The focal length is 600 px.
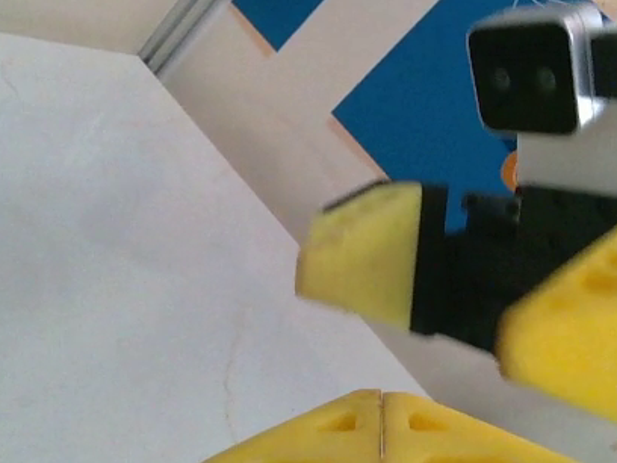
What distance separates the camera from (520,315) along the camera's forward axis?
0.429ft

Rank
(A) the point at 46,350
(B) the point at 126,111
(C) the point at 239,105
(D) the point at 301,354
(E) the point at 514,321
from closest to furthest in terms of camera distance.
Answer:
(E) the point at 514,321 → (A) the point at 46,350 → (D) the point at 301,354 → (B) the point at 126,111 → (C) the point at 239,105

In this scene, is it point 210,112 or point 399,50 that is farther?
point 210,112

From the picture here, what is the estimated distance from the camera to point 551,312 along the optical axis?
0.128 meters

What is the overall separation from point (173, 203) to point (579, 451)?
57.0 cm

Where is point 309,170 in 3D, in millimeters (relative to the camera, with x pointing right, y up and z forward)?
(2, 83, 801)

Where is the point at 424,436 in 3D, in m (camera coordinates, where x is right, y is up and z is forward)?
(0.015, -0.026, 0.075)

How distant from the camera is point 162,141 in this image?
2.271ft

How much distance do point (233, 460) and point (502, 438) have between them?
33 mm

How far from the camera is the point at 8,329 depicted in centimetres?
39.7

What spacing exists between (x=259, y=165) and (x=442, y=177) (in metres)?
0.253

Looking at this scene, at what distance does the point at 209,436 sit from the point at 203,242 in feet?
0.710

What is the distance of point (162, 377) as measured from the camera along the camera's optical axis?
0.456m

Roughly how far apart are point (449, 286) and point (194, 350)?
0.305 m

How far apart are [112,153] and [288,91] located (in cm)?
27.5

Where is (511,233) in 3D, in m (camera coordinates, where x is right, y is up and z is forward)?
(0.079, -0.001, 0.226)

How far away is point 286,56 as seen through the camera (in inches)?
31.16

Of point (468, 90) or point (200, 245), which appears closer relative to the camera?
point (200, 245)

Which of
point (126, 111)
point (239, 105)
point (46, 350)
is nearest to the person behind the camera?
point (46, 350)

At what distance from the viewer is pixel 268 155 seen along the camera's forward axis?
0.820m

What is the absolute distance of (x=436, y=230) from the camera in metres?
0.231

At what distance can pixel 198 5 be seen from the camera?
802mm

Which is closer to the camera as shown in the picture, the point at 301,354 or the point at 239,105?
the point at 301,354
